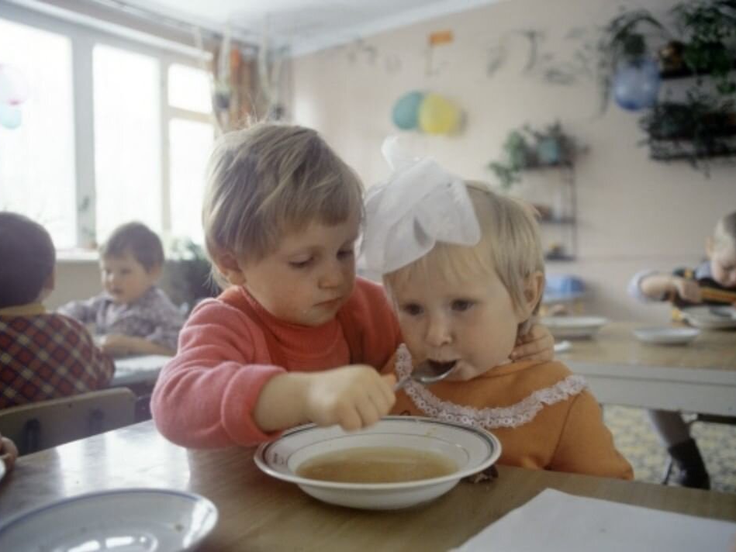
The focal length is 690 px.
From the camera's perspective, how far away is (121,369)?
2212 millimetres

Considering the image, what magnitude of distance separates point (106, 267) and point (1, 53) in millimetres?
2053

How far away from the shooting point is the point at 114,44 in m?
5.38

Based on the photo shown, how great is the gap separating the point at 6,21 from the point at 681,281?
4.37 meters

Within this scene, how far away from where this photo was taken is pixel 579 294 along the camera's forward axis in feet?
16.6

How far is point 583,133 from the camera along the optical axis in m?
5.13

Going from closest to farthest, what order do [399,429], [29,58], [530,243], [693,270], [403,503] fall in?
1. [403,503]
2. [399,429]
3. [530,243]
4. [693,270]
5. [29,58]

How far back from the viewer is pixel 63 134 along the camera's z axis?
16.2 feet

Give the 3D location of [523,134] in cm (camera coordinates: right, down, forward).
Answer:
(122, -111, 537)

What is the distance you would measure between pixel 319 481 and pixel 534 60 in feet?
17.0

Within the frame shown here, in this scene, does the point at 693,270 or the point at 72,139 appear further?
the point at 72,139

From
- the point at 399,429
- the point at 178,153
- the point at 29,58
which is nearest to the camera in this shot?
the point at 399,429

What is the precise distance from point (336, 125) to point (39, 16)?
266 cm

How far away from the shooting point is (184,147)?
6.01 m

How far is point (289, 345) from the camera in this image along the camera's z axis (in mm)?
1083

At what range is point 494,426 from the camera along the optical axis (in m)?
0.95

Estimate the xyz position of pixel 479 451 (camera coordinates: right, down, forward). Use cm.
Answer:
(12, 19, 74)

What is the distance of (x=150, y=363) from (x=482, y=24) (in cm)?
431

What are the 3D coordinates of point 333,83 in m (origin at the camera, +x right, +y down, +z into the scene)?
(-0.33, -1.82, 6.51)

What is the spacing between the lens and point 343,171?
1044mm

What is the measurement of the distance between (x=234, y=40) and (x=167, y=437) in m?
6.04

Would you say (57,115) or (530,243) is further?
(57,115)

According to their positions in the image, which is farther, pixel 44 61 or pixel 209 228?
pixel 44 61
